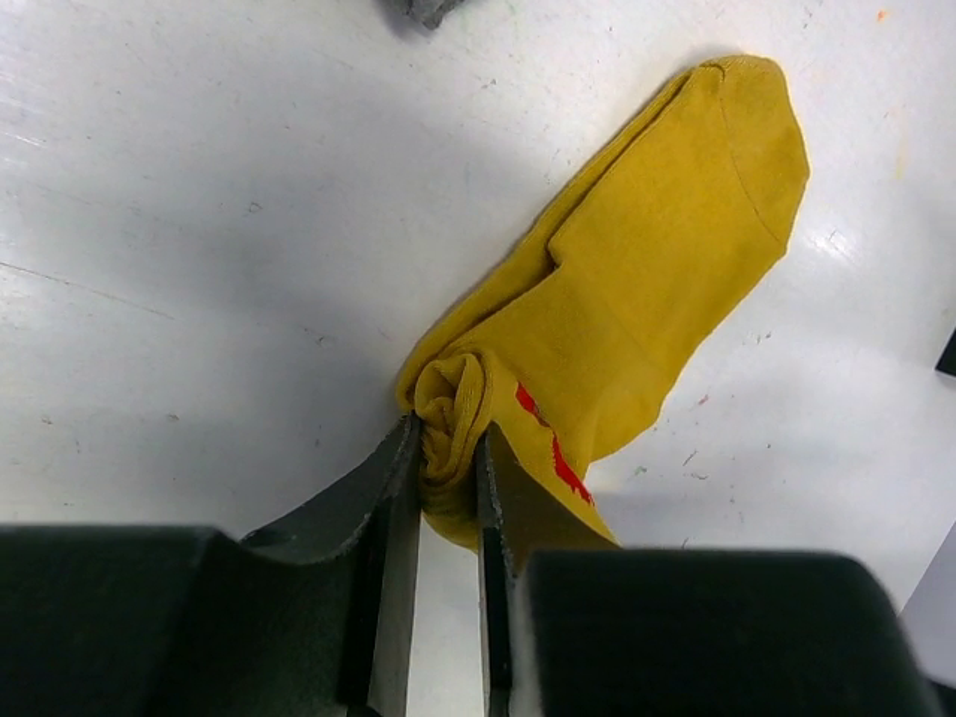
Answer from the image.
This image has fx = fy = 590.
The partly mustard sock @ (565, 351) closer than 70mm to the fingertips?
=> yes
